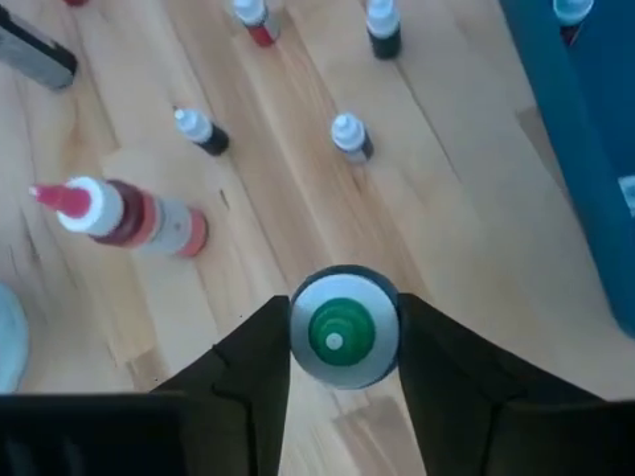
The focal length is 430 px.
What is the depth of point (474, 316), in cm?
23.9
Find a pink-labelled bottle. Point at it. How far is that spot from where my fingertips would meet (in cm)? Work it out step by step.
Where the fingertips would meet: at (349, 317), depth ~ 11.0 cm
Pink-labelled bottle: at (110, 210), depth ~ 20.6 cm
Forward = object depth - fingertip depth = 20.6 - 11.0 = 9.6 cm
Right of the fingertips ~ -10.6 cm
Down from the fingertips ~ -3.4 cm
Distance = sqrt(forward**2 + right**2 + down**2) = sqrt(9.6**2 + (-10.6)**2 + (-3.4)**2) = 14.7 cm
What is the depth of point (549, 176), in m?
0.237
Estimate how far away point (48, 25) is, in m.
0.355
